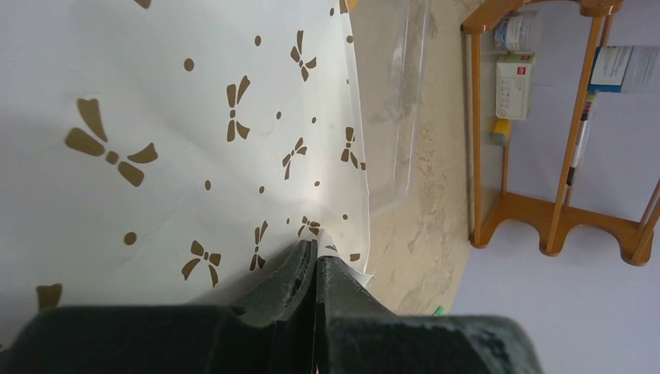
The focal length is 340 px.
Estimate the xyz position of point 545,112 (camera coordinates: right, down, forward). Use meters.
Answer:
(0.485, -0.179, 0.762)

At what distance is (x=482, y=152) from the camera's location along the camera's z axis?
64.7 cm

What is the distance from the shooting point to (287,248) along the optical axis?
0.13m

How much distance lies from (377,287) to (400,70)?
11.55 inches

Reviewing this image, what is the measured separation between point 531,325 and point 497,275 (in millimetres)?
122

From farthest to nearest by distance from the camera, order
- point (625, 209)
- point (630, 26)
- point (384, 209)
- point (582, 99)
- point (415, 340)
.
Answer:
1. point (625, 209)
2. point (630, 26)
3. point (582, 99)
4. point (384, 209)
5. point (415, 340)

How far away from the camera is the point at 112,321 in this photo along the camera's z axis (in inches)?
1.35

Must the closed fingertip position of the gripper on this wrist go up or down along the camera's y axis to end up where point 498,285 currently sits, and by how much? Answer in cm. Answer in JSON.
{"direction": "down", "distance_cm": 20.0}

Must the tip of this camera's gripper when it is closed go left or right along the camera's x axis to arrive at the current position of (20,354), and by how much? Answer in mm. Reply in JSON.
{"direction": "left", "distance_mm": 24}

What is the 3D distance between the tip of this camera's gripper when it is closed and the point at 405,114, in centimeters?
31.3

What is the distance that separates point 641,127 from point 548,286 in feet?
1.28

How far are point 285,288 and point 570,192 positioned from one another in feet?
2.78

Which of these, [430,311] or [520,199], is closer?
[430,311]

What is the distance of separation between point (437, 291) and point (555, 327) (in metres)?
0.27

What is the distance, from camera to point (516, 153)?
2.653ft

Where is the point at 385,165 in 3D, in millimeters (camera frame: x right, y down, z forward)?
(63, -31, 414)

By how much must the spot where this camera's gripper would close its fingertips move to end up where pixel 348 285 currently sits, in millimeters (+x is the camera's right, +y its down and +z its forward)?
(11, 2, -55)

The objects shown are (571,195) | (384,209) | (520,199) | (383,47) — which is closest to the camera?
(383,47)

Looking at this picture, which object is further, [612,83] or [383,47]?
[612,83]

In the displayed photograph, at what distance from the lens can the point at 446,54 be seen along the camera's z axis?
46.5 cm

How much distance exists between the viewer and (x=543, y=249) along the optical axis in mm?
701

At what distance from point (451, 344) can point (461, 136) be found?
23.59 inches

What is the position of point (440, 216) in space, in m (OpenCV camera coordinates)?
(0.189, 0.046, 0.599)

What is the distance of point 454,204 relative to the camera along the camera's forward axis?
641 millimetres

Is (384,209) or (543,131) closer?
(384,209)

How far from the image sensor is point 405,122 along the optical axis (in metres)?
0.42

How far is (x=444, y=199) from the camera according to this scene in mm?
592
